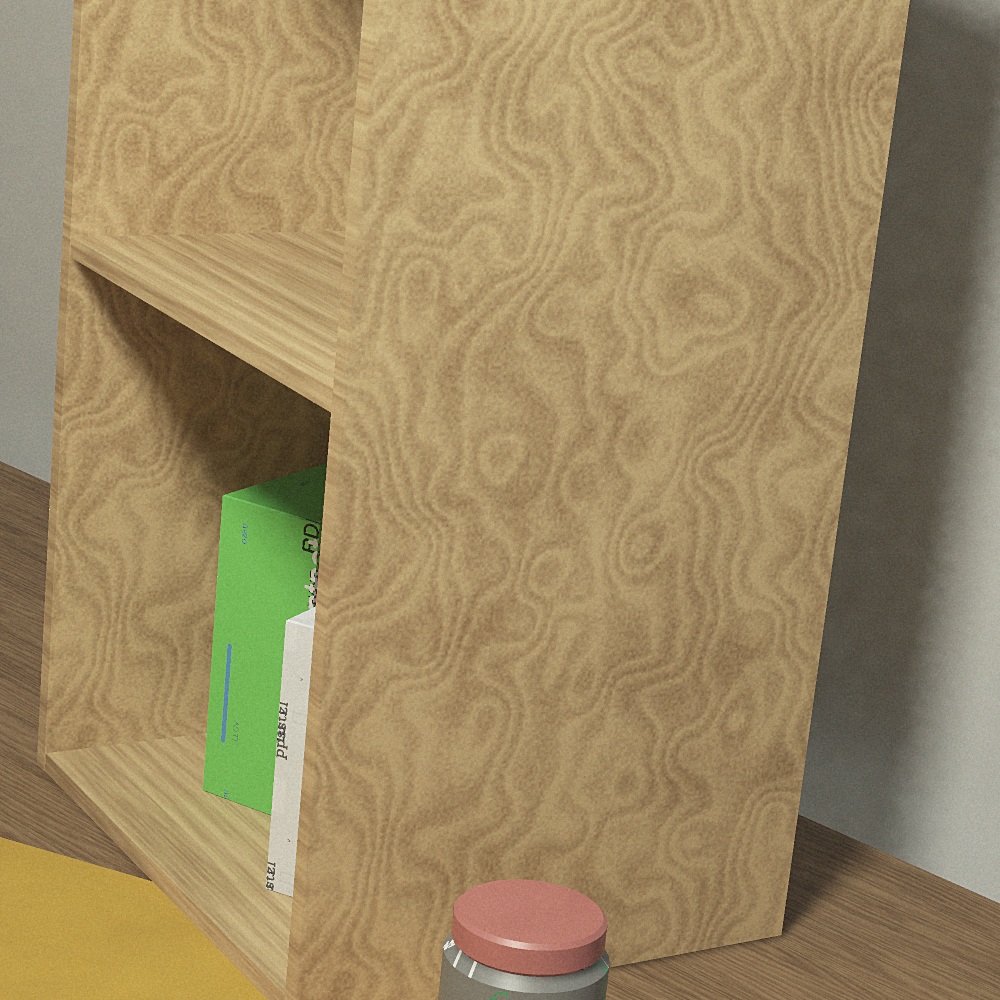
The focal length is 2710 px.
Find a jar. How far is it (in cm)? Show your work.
Pixel: (525, 944)
Opposite edges: (445, 939), (605, 939)
Size in pixels = 605 - 445 = 160 px
Actual size: about 7.0 cm
Depth = focal length * actual size / size in pixels = 2710 * 7.0 / 160 = 118.6 cm
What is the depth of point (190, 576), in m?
1.527
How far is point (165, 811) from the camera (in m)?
1.454
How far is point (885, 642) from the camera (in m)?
1.605
